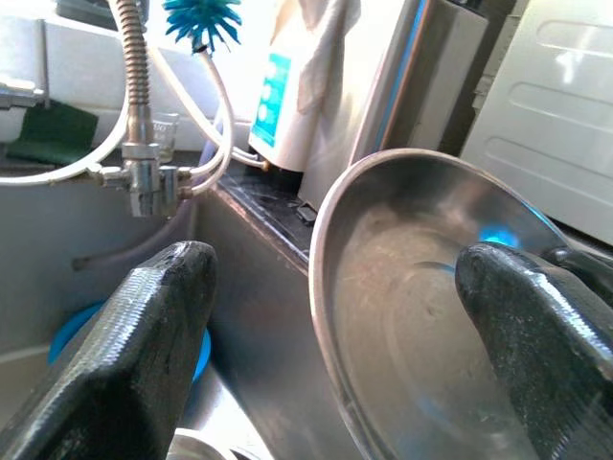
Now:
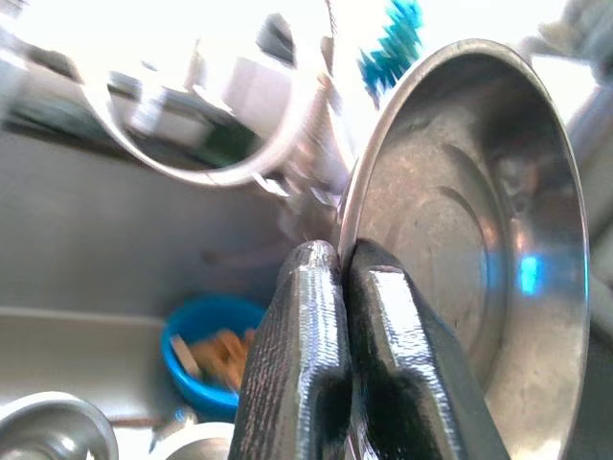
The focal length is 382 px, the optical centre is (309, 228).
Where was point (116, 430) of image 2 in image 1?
out of view
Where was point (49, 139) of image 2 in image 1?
out of view
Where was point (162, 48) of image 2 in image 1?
out of view
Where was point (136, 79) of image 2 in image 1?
out of view
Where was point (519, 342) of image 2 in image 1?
hidden
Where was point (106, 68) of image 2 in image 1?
out of view
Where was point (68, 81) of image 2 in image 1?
out of view
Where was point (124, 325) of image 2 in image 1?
[0, 365]
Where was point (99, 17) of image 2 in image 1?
out of view
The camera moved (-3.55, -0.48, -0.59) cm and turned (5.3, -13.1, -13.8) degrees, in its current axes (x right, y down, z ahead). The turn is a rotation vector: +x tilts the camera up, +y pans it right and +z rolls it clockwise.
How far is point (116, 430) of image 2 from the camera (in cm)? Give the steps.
Same point in image 1: out of view, so can't triangulate
Depth by eye ~ 37.4 cm
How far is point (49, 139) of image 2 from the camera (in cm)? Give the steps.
Same point in image 1: out of view, so can't triangulate
Depth by eye ~ 35.5 cm
